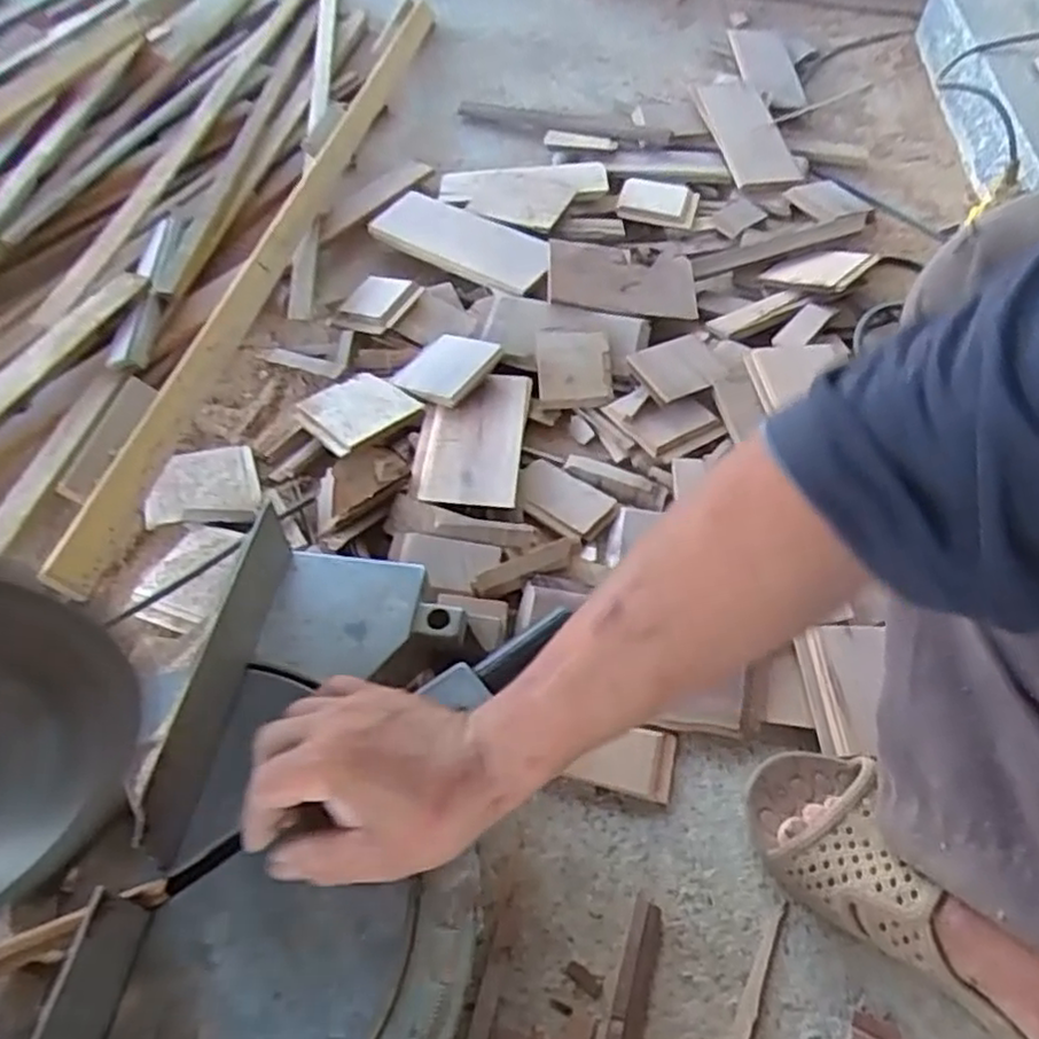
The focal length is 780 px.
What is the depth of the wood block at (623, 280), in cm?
88.0
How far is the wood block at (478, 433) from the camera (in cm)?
73.7
